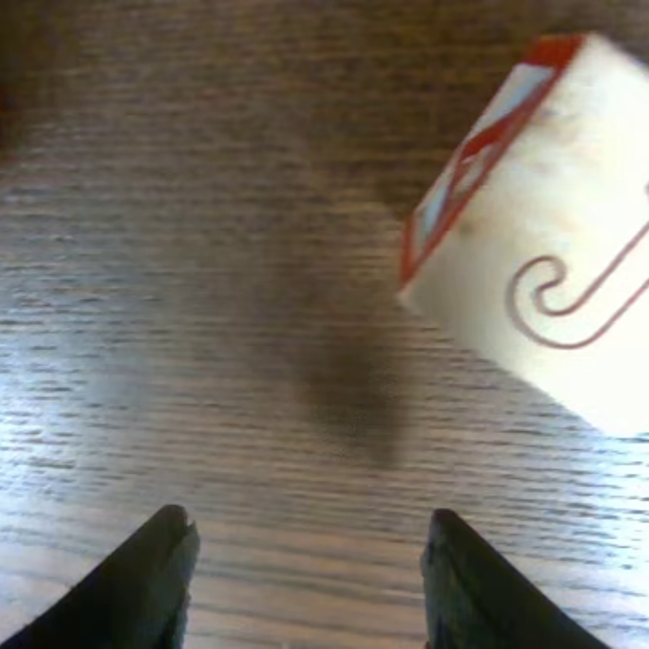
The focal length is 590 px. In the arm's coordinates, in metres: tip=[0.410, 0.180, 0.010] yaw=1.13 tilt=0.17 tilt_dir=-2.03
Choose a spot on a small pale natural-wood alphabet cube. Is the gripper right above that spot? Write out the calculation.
Small pale natural-wood alphabet cube: at (617, 237)
Going straight down, the gripper lands at: (320, 469)
Gap right in the picture: about 0.032 m
Gap up in the picture: about 0.056 m
Picture right, in the arm's axes = (cos(yaw), sin(yaw)) = (cos(1.13), sin(1.13)) = (0.427, 0.904)
Picture up, in the arm's axes = (-sin(yaw), cos(yaw)) = (-0.904, 0.427)
Move = gap right * picture right + gap up * picture up = 0.032 * (0.427, 0.904) + 0.056 * (-0.904, 0.427) = (-0.037, 0.053) m
Goal = tip + move = (0.410, 0.180) + (-0.037, 0.053) = (0.373, 0.233) m
Length of the move = sqrt((-0.037)^2 + 0.053^2) = 0.065 m
Lined up (within 0.02 m)? 0.065 >= 0.02, so no
